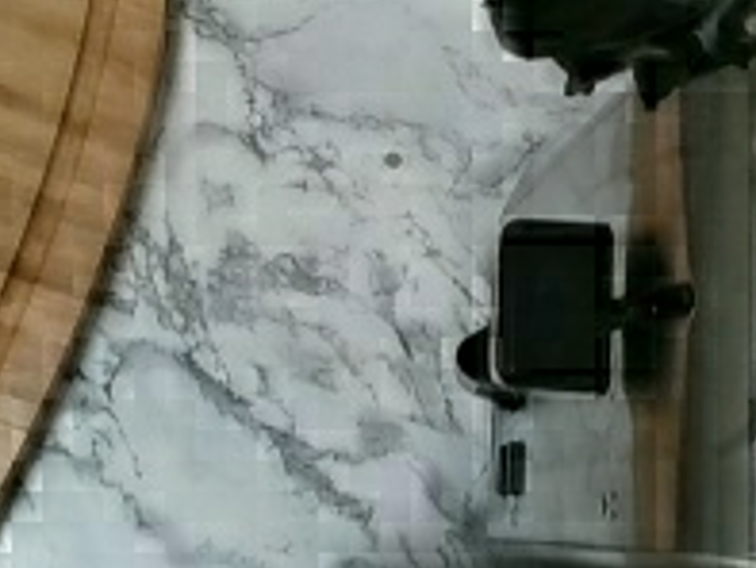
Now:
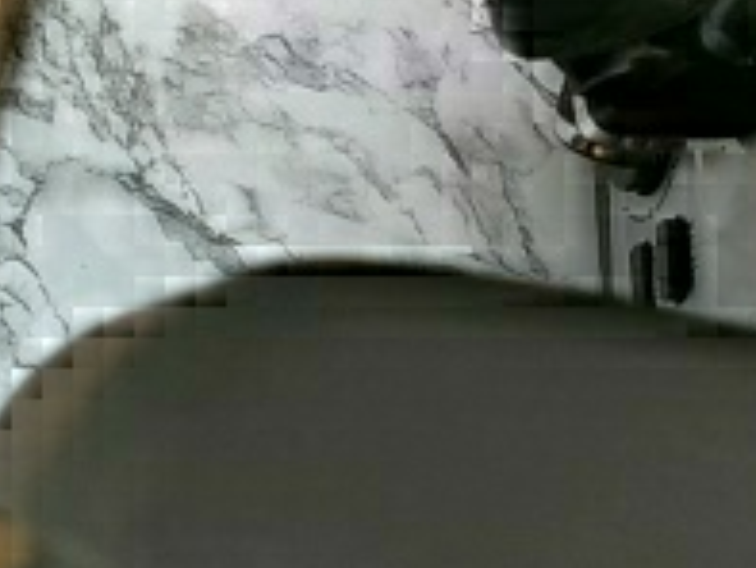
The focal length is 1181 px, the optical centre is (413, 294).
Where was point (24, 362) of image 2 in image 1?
[107, 480]
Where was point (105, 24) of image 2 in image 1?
[173, 246]
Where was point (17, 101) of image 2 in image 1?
[111, 300]
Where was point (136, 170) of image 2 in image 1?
[186, 350]
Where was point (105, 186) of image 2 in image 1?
[166, 361]
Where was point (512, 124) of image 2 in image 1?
[447, 324]
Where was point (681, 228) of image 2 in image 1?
[520, 448]
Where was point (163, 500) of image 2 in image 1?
out of view
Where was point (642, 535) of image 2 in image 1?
out of view
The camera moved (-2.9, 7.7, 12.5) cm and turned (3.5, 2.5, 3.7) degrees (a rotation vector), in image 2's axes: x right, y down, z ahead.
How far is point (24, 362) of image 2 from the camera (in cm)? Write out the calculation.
Match in image 1: (107, 480)
Lens distortion: small
Corrected for the turn = (107, 480) rotated by (-3.5, -2.5, -3.7) degrees = (63, 579)
Shift in y = 579 − 362 = 217 px
Pixels from centre = 579 − 294 = 285 px
Depth = (focal length × move down − pixels from centre × move ahead) / shift = (1181 × 7.7 − 285 × 12.5) / 217 = (9093.7 − 3562.5) / 217 = 5531.2 / 217 = 25.5 cm
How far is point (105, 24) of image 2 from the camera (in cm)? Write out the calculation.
Match in image 1: (173, 246)
Lens distortion: small
Corrected for the turn = (173, 246) rotated by (-3.5, -2.5, -3.7) degrees = (119, 335)
Shift in y = 335 − 24 = 311 px
Pixels from centre = 335 − 294 = 41 px
Depth = (focal length × move down − pixels from centre × move ahead) / shift = (1181 × 7.7 − 41 × 12.5) / 311 = (9093.7 − 512.5) / 311 = 8581.2 / 311 = 27.6 cm
